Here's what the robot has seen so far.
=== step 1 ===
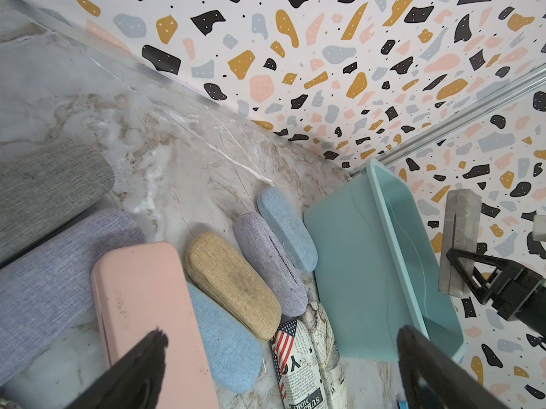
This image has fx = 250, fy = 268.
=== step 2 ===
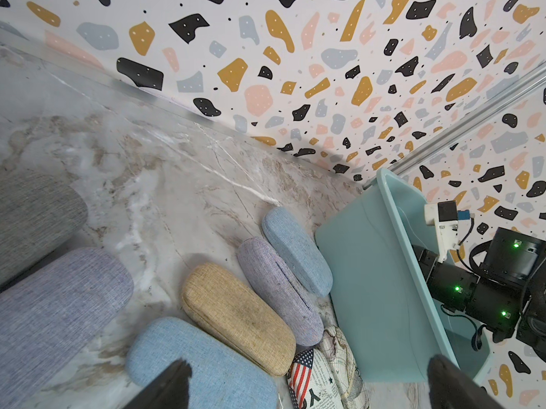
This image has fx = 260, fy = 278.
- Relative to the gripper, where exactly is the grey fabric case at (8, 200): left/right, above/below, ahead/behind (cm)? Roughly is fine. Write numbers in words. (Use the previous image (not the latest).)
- left: twenty-one centimetres, then up: zero centimetres, then forward: ten centimetres
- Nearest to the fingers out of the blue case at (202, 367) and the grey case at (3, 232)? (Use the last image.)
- the blue case
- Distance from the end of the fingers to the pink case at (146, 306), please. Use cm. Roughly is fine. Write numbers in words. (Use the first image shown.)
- sixteen centimetres
